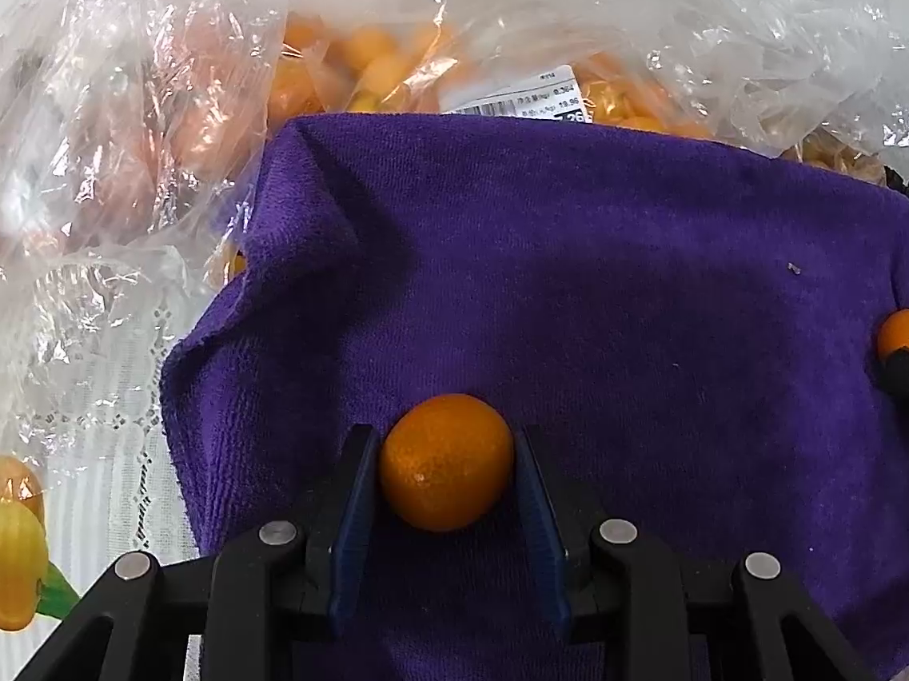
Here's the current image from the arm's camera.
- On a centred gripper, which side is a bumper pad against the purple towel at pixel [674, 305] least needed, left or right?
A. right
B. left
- B
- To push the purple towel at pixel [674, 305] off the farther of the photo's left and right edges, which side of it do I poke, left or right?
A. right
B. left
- A
